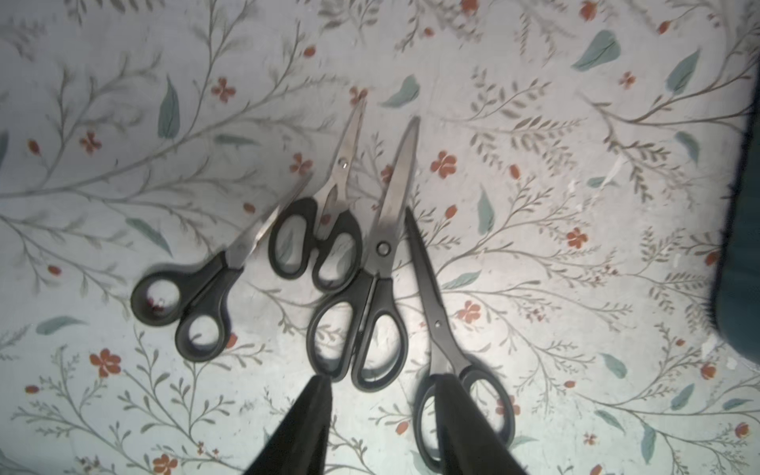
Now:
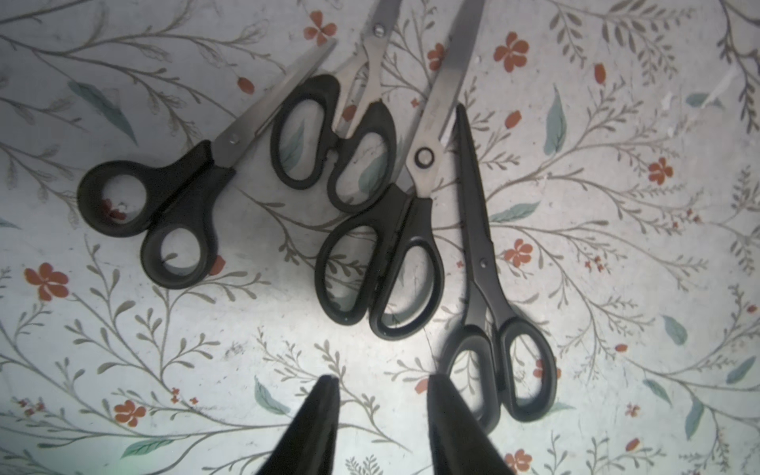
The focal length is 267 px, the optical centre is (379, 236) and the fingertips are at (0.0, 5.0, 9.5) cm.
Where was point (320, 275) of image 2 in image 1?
[311, 342]
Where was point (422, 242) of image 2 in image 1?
[387, 312]
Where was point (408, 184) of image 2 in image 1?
[373, 268]
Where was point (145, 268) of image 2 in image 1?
[177, 348]
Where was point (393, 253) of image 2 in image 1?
[366, 321]
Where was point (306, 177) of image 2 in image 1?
[296, 270]
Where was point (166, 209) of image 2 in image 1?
[193, 302]
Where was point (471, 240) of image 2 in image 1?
[426, 306]
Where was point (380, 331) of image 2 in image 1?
[360, 384]
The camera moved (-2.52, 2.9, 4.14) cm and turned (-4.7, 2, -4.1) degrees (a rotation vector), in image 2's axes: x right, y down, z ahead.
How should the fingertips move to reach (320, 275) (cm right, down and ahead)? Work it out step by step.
Match in image 1: (311, 342)
Lens distortion: small, but non-square pixels can throw off triangulation
Depth ≈ 13.7 cm
Right of the camera = (x − centre x) × depth ÷ focal length = (320 − 379) × 13.7 ÷ 267 = -3.0 cm
Down from the camera = (y − centre y) × depth ÷ focal length = (275 − 236) × 13.7 ÷ 267 = 2.0 cm
From the fingertips = (right, down, depth) − fingertips = (-3.0, 2.0, 13.7) − (0.0, 5.0, 9.5) = (-3.0, -3.0, 4.2) cm
Is that point where the fingertips would close? no
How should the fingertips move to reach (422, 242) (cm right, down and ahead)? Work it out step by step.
Match in image 1: (387, 312)
Lens distortion: small
Corrected for the turn = (387, 312) rotated by (4.7, -2, 4.1) degrees = (373, 289)
Shift in x = 373 − 422 = -49 px
Pixels from centre = 373 − 379 = -6 px
Depth = (focal length × move right − pixels from centre × move ahead) ÷ shift = (267 × (-2.52) − (-6) × 4.14) ÷ (-49) = (-672.84 − (-24.84)) ÷ (-49) = -648 ÷ (-49) = 13.2 cm
Right of the camera = (x − centre x) × depth ÷ focal length = (422 − 379) × 13.2 ÷ 267 = 2.1 cm
Down from the camera = (y − centre y) × depth ÷ focal length = (242 − 236) × 13.2 ÷ 267 = 0.3 cm
From the fingertips = (right, down, depth) − fingertips = (2.1, 0.3, 13.2) − (0.0, 5.0, 9.5) = (2.1, -4.7, 3.7) cm
Is that point where the fingertips would close? no
